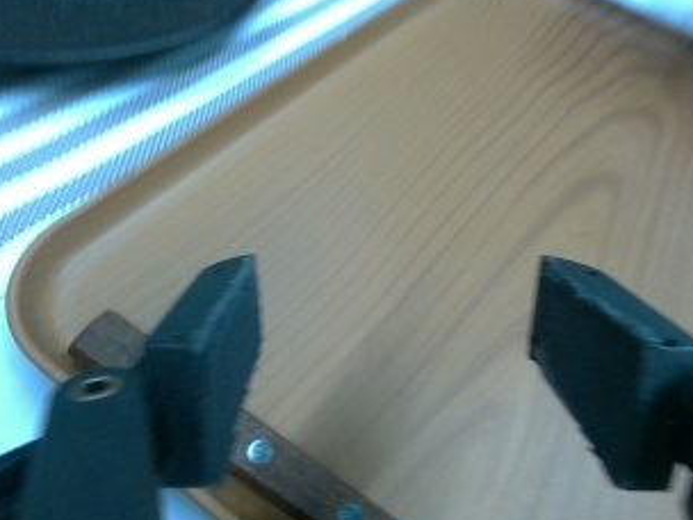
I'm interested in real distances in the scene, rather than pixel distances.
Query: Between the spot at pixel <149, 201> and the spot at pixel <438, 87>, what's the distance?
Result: 15.3 cm.
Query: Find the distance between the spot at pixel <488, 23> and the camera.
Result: 29.9 cm.
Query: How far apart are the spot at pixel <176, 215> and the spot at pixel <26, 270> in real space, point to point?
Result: 4.9 cm.
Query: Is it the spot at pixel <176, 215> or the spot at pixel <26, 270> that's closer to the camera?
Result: The spot at pixel <26, 270>.
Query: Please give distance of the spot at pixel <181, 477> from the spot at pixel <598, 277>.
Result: 7.9 cm.
